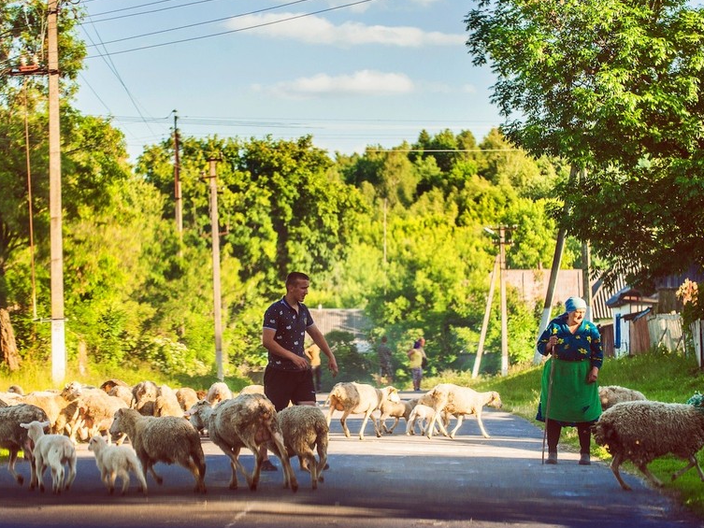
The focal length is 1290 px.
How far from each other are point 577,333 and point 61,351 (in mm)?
19052

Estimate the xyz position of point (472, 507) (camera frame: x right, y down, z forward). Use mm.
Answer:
(976, 1977, 10477)

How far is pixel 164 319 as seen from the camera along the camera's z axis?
5031 cm

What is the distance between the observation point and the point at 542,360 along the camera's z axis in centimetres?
4888

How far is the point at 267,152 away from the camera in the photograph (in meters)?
66.6

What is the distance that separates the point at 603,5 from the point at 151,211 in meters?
29.0

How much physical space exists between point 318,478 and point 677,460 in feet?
15.1

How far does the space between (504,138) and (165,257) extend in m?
23.8

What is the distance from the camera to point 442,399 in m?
20.1

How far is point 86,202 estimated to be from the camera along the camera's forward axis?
40.5m

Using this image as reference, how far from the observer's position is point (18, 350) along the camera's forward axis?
1537 inches

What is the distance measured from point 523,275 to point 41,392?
62.9 m

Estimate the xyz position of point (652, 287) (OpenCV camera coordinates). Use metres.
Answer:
(7.22, 0.56, 31.17)

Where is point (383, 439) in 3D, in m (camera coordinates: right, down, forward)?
(0.47, 2.60, 19.13)

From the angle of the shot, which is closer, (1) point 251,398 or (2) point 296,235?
(1) point 251,398

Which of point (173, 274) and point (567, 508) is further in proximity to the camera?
point (173, 274)

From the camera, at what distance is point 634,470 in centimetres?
1371

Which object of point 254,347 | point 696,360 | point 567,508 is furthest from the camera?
point 254,347

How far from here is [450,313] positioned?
71.6m

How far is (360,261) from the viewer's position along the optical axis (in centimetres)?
7278

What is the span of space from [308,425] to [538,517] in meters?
2.78

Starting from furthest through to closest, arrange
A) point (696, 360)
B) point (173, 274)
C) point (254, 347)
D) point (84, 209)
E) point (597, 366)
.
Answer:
1. point (254, 347)
2. point (173, 274)
3. point (84, 209)
4. point (696, 360)
5. point (597, 366)
